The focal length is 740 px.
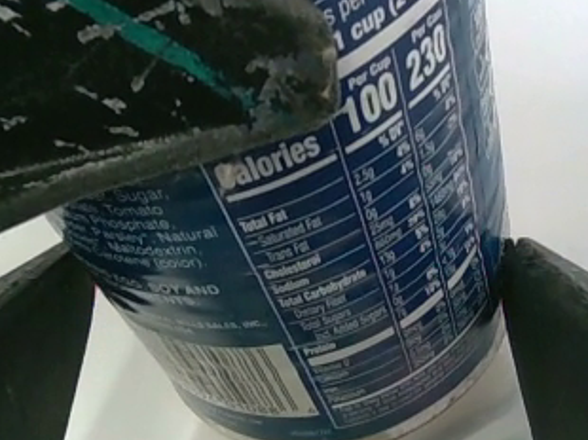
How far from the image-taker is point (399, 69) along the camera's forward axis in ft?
0.29

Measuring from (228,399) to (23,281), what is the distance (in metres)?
0.04

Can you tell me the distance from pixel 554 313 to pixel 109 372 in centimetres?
10.8

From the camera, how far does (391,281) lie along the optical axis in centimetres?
10.8

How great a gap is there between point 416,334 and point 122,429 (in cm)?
8.6

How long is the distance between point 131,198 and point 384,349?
1.91 inches

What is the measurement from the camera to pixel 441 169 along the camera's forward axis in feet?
0.33

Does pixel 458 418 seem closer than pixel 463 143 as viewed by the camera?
No

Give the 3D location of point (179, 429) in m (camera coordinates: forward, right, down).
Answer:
(0.170, -0.026, 0.047)

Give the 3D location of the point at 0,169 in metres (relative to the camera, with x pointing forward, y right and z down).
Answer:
(0.070, -0.028, -0.005)

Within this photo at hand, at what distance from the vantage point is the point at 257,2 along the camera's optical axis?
6.8cm

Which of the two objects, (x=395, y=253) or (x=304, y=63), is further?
(x=395, y=253)

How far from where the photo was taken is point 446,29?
0.295 feet

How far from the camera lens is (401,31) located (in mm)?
84

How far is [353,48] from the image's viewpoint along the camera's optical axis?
0.08m

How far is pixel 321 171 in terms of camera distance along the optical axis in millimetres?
90

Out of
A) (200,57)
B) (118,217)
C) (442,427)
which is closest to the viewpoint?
(200,57)

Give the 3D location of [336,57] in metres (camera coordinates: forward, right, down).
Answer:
(0.080, 0.005, -0.018)

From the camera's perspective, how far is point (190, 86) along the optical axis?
0.07 m

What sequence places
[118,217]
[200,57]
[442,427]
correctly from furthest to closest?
1. [442,427]
2. [118,217]
3. [200,57]

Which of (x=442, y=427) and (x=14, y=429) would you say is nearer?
(x=14, y=429)

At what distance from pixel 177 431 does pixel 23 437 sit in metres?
0.06

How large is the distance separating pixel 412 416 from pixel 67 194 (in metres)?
0.08
